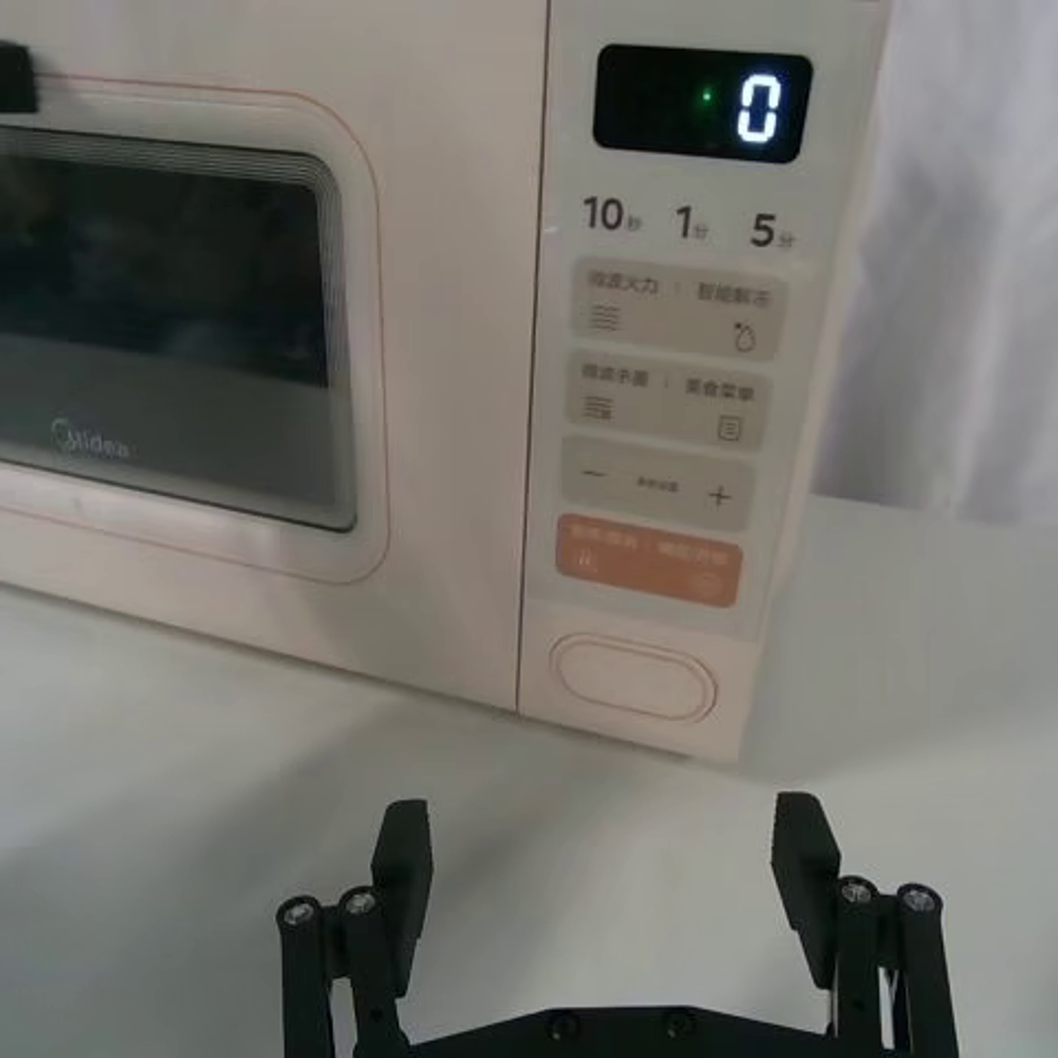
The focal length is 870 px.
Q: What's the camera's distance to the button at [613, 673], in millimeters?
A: 299 millimeters
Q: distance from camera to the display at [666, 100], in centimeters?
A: 21 centimeters
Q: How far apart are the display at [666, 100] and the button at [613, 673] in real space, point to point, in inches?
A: 7 inches
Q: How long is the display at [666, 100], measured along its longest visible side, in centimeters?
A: 5 centimeters
